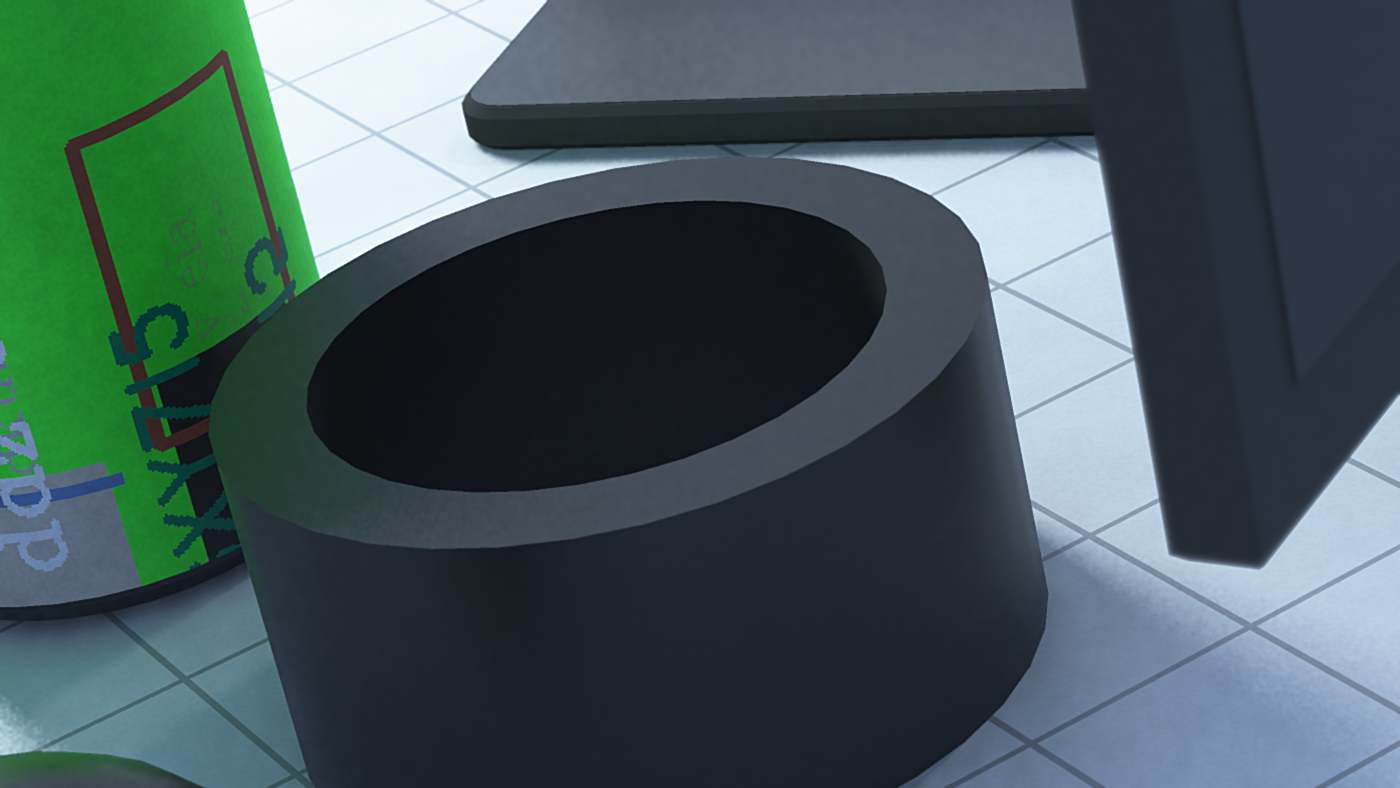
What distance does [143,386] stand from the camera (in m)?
0.598

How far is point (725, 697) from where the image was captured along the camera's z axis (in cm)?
52.0

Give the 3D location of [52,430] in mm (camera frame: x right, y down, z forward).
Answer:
(-90, 5, 597)

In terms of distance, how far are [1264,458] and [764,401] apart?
272mm

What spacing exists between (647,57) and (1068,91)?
82 mm

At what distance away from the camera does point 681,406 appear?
600mm

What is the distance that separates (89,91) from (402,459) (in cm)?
6.5

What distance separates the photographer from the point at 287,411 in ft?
1.811

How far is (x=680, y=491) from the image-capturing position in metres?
0.512

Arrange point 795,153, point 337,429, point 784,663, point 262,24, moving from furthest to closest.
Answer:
point 262,24
point 795,153
point 337,429
point 784,663

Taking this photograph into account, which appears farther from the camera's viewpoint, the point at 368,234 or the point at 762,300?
the point at 368,234

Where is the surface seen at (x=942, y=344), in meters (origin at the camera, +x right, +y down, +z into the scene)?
(0.030, -0.006, 0.532)

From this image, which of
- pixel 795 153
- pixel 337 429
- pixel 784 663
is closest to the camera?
pixel 784 663

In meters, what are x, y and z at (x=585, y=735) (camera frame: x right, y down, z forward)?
(-0.014, 0.041, 0.521)

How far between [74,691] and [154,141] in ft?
0.254

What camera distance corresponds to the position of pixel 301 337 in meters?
0.570

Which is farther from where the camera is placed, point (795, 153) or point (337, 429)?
point (795, 153)

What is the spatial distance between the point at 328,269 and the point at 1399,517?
20.7cm

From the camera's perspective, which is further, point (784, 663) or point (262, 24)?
point (262, 24)

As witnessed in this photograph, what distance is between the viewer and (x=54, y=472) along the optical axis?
23.63 inches

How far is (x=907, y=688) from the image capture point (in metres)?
0.531

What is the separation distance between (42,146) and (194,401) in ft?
0.148

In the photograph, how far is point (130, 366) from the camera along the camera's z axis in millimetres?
596
